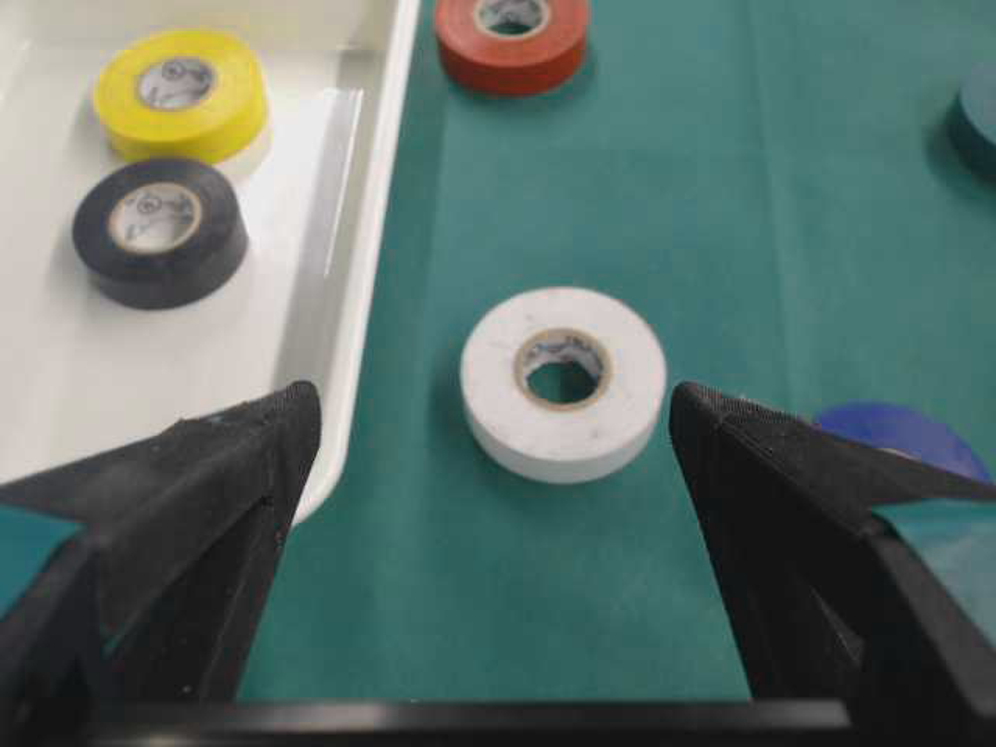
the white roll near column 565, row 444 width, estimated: 7.5cm
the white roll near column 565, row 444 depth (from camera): 35.5cm
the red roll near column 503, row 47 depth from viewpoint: 46.5cm
